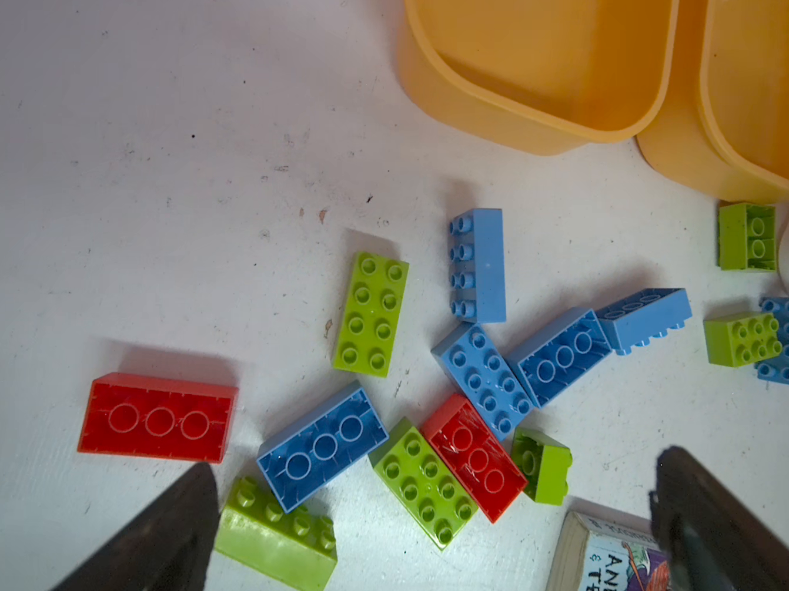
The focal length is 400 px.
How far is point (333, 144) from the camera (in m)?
0.246
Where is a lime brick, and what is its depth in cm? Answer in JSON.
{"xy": [378, 280], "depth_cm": 22.9}
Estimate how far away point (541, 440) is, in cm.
24.5
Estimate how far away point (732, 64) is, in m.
0.332
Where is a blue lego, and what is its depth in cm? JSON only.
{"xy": [308, 454], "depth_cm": 21.8}
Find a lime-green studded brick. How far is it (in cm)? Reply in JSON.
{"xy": [284, 544], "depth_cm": 19.6}
